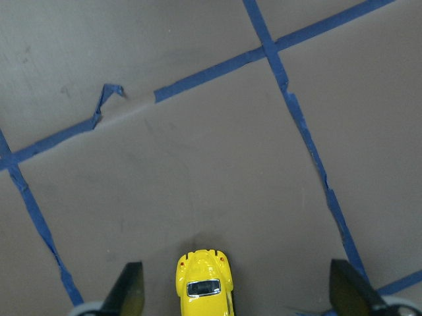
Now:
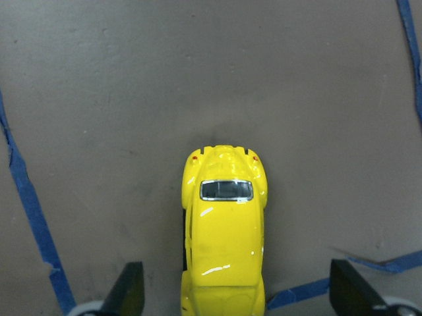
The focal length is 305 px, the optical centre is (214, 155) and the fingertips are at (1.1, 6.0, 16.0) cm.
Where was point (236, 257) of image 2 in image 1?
out of view
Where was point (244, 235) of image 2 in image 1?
out of view
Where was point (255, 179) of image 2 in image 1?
[222, 275]
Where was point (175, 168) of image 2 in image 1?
[170, 267]
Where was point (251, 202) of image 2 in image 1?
[219, 294]
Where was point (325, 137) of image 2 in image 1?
[269, 234]
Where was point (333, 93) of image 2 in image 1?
[270, 204]
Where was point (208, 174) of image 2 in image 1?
[191, 276]
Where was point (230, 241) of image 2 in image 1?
out of view
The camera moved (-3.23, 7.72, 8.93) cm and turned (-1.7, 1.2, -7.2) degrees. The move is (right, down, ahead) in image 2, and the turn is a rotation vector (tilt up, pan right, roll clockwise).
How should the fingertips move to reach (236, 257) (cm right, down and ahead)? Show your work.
Same point in image 1: out of view, so can't triangulate
Estimated depth ≈ 14.7 cm
Right of the camera = (x - centre x) * depth / focal length = (236 - 214) * 14.7 / 305 = 1.1 cm
Down from the camera = (y - centre y) * depth / focal length = (257 - 155) * 14.7 / 305 = 4.9 cm
Offset = (right, down, depth) - fingertips = (1.1, 4.9, 14.7) - (1.1, 6.0, 16.0) = (0.0, -1.1, -1.3) cm
Would the fingertips close on that exact spot? maybe
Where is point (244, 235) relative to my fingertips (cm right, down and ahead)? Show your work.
Same point in image 1: out of view, so can't triangulate
Estimated depth ≈ 14.9 cm
Right of the camera = (x - centre x) * depth / focal length = (244 - 214) * 14.9 / 305 = 1.5 cm
Down from the camera = (y - centre y) * depth / focal length = (235 - 155) * 14.9 / 305 = 3.9 cm
Offset = (right, down, depth) - fingertips = (1.5, 3.9, 14.9) - (1.1, 6.0, 16.0) = (0.4, -2.1, -1.1) cm
Would the fingertips close on that exact spot? no
